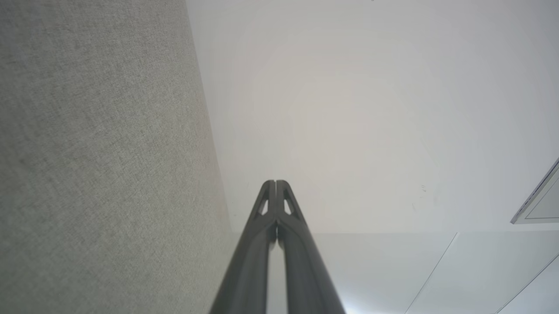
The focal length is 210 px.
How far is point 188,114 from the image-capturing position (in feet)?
0.958

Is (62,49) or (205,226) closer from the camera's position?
(62,49)

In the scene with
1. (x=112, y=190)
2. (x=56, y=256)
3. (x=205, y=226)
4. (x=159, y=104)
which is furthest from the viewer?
(x=205, y=226)

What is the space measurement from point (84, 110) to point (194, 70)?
218mm

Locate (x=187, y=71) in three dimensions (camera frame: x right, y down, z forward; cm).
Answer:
(-12.7, -10.9, 29.8)

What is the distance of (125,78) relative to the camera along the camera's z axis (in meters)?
0.178

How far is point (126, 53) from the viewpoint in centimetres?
18.0

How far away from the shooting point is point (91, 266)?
0.142 m

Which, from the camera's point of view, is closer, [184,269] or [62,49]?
[62,49]

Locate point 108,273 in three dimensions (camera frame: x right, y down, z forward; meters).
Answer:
(-0.129, 0.095, 0.156)

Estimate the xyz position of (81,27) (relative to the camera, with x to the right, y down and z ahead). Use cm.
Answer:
(-13.3, -8.2, 13.7)

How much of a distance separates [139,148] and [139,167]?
1.7cm

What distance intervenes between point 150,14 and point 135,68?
0.236 ft

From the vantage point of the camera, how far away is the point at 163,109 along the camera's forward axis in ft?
0.758

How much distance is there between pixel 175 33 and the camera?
27.2 cm

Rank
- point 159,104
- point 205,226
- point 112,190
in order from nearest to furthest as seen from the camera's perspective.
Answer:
1. point 112,190
2. point 159,104
3. point 205,226

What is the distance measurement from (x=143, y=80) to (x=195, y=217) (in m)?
0.194

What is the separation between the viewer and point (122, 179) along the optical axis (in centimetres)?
17.1

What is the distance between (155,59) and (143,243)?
184 mm

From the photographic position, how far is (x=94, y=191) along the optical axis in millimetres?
146

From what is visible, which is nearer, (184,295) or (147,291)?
(147,291)

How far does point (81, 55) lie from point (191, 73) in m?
0.187

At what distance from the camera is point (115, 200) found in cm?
16.4
